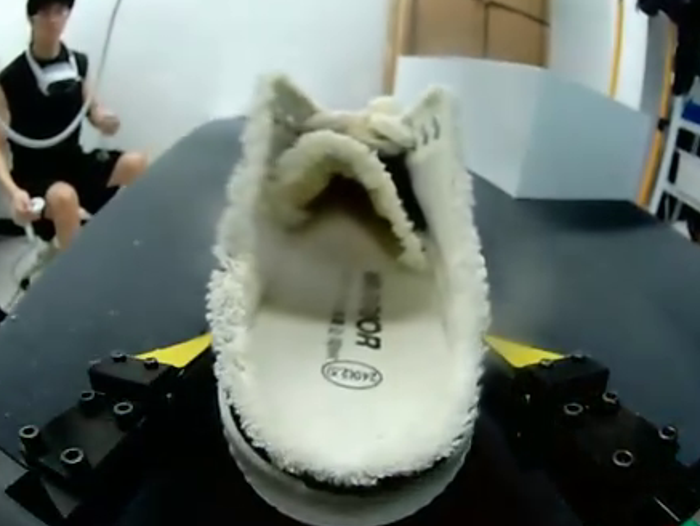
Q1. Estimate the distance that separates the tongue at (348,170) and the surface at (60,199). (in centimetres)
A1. 108.4 centimetres

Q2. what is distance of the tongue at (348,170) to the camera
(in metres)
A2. 0.123 metres

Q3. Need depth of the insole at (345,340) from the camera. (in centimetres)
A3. 10.7 centimetres

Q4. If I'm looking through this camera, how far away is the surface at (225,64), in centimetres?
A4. 121.2 centimetres

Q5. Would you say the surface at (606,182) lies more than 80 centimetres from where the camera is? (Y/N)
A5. N

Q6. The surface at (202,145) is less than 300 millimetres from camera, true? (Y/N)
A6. N

